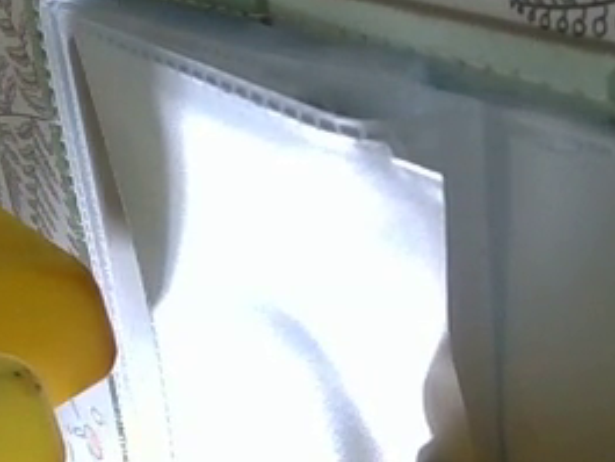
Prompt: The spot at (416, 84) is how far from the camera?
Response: Somewhere near 77 millimetres.

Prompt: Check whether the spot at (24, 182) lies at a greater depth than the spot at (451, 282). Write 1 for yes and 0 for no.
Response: 1

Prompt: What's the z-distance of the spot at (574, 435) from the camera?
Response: I'd say 76 millimetres.

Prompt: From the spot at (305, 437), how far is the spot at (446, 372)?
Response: They're about 35 millimetres apart.

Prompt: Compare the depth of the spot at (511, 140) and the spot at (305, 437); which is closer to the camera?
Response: That's the spot at (511, 140).

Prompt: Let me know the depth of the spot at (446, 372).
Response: The spot at (446, 372) sits about 87 millimetres away.

